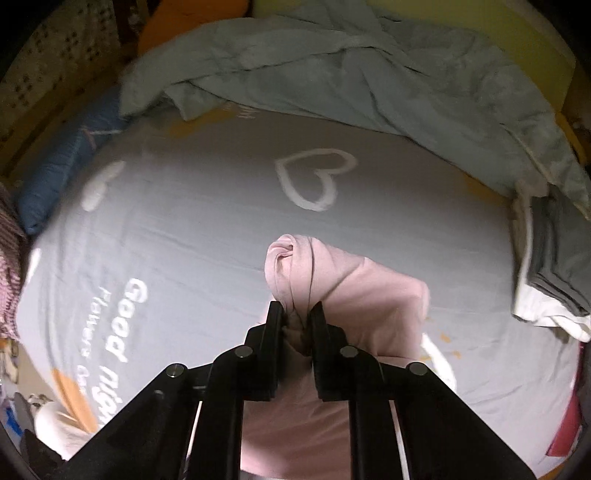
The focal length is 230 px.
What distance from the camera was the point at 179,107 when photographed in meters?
0.393

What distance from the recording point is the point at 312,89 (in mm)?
371

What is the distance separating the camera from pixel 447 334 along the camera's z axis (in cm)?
19.7

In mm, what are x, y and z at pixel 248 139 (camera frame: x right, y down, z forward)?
(-81, -195, 362)

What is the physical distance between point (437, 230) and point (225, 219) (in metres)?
0.279

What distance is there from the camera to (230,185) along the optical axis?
30.6 cm

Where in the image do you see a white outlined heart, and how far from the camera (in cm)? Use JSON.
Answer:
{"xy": [314, 177], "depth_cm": 31.5}

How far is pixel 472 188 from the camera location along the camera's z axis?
0.302 meters

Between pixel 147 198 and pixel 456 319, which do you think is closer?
pixel 456 319

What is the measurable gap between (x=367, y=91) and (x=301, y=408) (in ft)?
1.545

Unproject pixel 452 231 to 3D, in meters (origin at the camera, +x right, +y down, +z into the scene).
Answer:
(0.220, -0.025, 0.259)

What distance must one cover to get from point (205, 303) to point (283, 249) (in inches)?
5.64

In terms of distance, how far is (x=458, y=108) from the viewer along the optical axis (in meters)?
0.290

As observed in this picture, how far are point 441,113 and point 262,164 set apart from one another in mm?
336

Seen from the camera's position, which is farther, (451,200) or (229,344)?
(451,200)

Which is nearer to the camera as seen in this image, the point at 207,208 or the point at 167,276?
the point at 167,276

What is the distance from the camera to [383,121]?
355 millimetres

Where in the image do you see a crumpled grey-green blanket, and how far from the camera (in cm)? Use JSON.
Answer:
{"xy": [351, 63], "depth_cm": 33.0}

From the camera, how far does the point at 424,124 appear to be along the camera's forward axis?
1.021 ft
